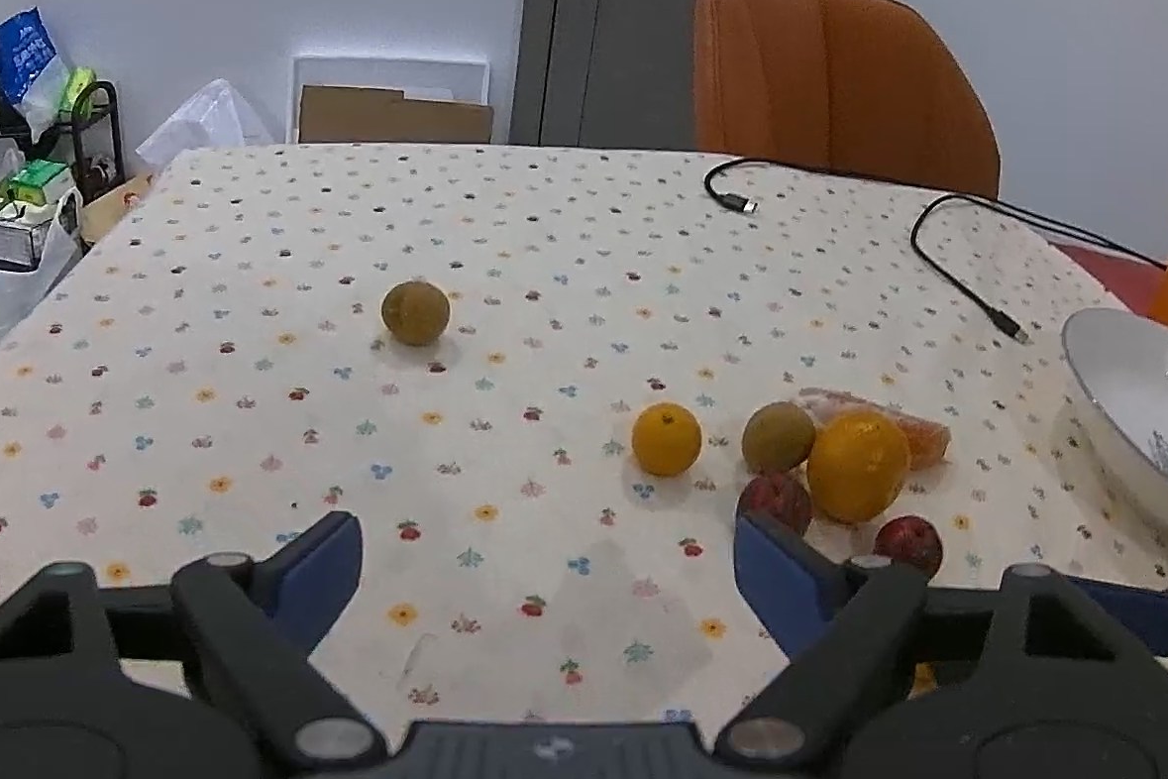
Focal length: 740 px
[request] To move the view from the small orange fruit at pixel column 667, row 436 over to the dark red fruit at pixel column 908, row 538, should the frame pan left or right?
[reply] right
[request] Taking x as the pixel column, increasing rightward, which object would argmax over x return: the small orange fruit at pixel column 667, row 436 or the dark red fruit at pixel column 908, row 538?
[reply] the dark red fruit
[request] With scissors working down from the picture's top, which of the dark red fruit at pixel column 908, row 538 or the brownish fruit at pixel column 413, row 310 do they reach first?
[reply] the brownish fruit
